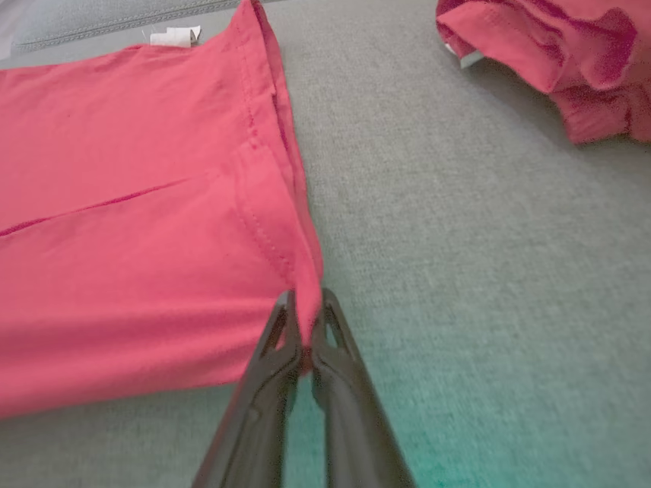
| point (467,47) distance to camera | 0.196 m |
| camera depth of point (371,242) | 0.141 m |
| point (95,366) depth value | 0.107 m |
